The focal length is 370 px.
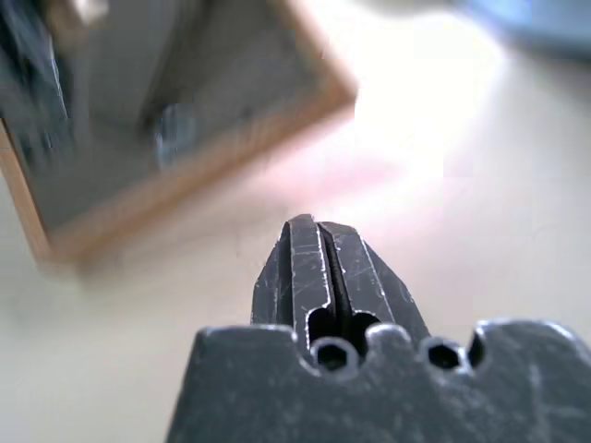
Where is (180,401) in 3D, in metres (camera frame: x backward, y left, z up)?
(-0.043, 0.013, -0.021)

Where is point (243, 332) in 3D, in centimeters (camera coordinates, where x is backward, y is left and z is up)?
(-5.1, 0.7, -1.6)

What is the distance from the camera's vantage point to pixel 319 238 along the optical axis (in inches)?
3.16

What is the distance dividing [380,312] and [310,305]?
0.012 meters

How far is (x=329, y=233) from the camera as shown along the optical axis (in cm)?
8.3

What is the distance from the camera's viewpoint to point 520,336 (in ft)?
0.163

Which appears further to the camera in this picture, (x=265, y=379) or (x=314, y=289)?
(x=314, y=289)

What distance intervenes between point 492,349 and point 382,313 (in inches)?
0.70

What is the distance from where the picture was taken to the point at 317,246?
0.252ft

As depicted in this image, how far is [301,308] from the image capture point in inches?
2.44

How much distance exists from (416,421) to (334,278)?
3.3 centimetres

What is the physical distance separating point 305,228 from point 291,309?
0.96 inches

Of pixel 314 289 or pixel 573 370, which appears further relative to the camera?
pixel 314 289

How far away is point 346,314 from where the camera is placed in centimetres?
6.4

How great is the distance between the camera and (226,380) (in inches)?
1.74

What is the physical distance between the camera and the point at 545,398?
0.042 m

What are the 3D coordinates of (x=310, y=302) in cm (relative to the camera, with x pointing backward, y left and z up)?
(-6.3, -0.3, -1.4)

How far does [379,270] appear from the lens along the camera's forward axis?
0.072 meters

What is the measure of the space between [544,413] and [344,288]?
0.034 metres

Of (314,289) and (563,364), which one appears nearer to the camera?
(563,364)
